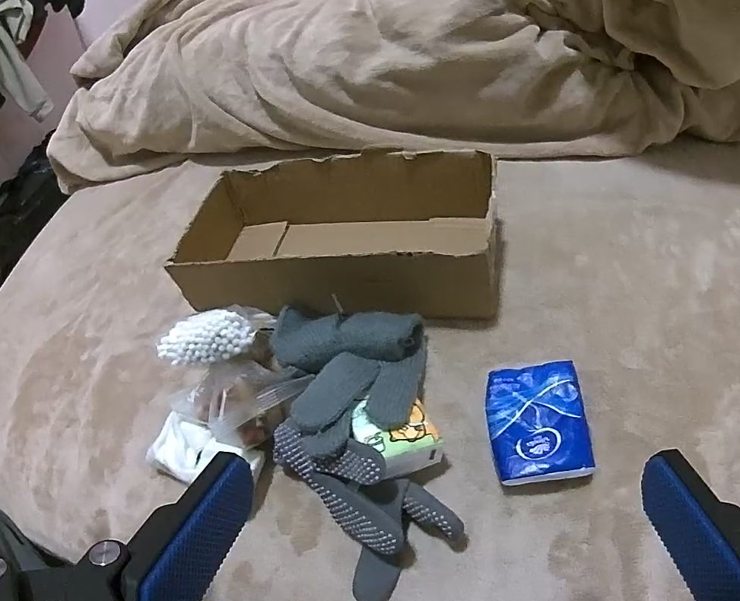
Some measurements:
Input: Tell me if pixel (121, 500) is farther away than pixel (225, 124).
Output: no
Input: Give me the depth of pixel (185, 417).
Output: 0.293 m
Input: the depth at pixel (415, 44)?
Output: 0.416 m
